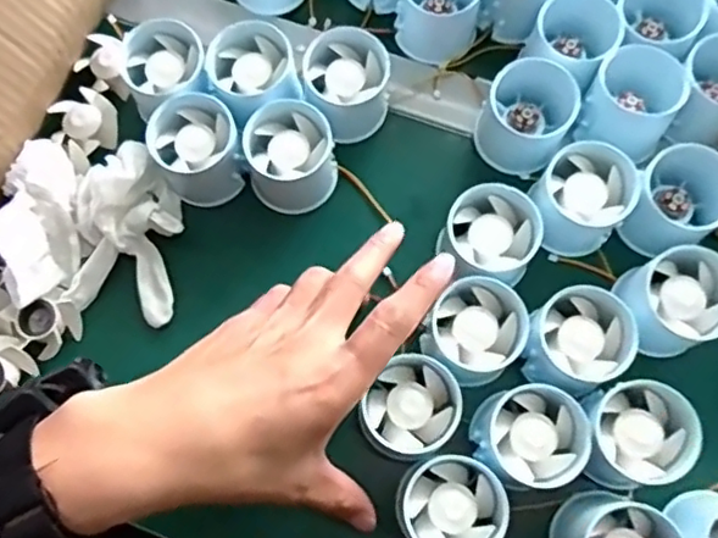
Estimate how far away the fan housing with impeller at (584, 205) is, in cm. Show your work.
Edges: (582, 140), (582, 256)
Real size ≈ 6.8 cm
Size in the image = 256 - 140 = 116 px
Focal length ≈ 710 px
Distance = focal length * real size / size in the image = 710 * 6.8 / 116 = 41.6 cm
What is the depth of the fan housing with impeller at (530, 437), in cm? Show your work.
Edges: (468, 434), (592, 434)
Real size ≈ 6.6 cm
Size in the image = 592 - 468 = 124 px
Distance = focal length * real size / size in the image = 710 * 6.6 / 124 = 37.8 cm
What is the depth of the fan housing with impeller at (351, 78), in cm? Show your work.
Edges: (345, 25), (345, 144)
Real size ≈ 7.5 cm
Size in the image = 144 - 25 = 119 px
Distance = focal length * real size / size in the image = 710 * 7.5 / 119 = 44.7 cm
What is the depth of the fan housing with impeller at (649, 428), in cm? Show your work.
Edges: (592, 434), (703, 434)
Real size ≈ 5.9 cm
Size in the image = 703 - 592 = 111 px
Distance = focal length * real size / size in the image = 710 * 5.9 / 111 = 37.7 cm
